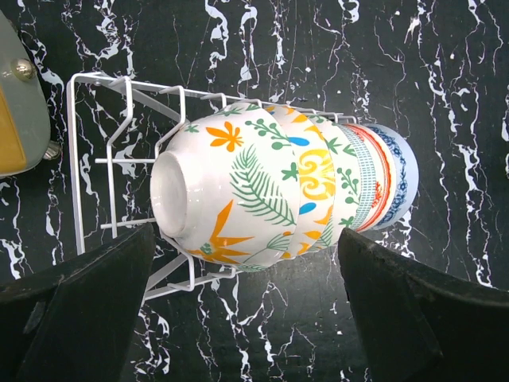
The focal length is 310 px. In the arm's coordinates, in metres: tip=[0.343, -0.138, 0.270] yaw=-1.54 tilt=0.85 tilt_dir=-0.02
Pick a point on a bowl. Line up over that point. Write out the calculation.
Bowl: pixel (223, 198)
Spot straight below the gripper: (243, 225)
Error right in the picture: about -0.011 m
Error up in the picture: about 0.015 m
Picture right, in the arm's axes = (cos(yaw), sin(yaw)) = (cos(-1.54), sin(-1.54)) = (0.031, -1.000)
Picture up, in the arm's axes = (-sin(yaw), cos(yaw)) = (1.000, 0.031)
Move = error right * picture right + error up * picture up = -0.011 * (0.031, -1.000) + 0.015 * (1.000, 0.031) = (0.015, 0.011) m
New position = tip + move = (0.343, -0.138) + (0.015, 0.011) = (0.358, -0.127) m
Length of the move = sqrt(0.015^2 + 0.011^2) = 0.019 m
Lined up before moving (within 0.02 m)? 0.019 < 0.02, so yes
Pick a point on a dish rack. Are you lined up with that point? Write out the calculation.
Dish rack: pixel (130, 87)
Spot straight below the gripper: (243, 225)
Error right in the picture: about -0.068 m
Error up in the picture: about 0.081 m
Picture right, in the arm's axes = (cos(yaw), sin(yaw)) = (cos(-1.54), sin(-1.54)) = (0.031, -1.000)
Picture up, in the arm's axes = (-sin(yaw), cos(yaw)) = (1.000, 0.031)
Move = error right * picture right + error up * picture up = -0.068 * (0.031, -1.000) + 0.081 * (1.000, 0.031) = (0.079, 0.071) m
New position = tip + move = (0.343, -0.138) + (0.079, 0.071) = (0.422, -0.067) m
Length of the move = sqrt(0.079^2 + 0.071^2) = 0.106 m
Lined up (within 0.02 m)? 0.106 >= 0.02, so no
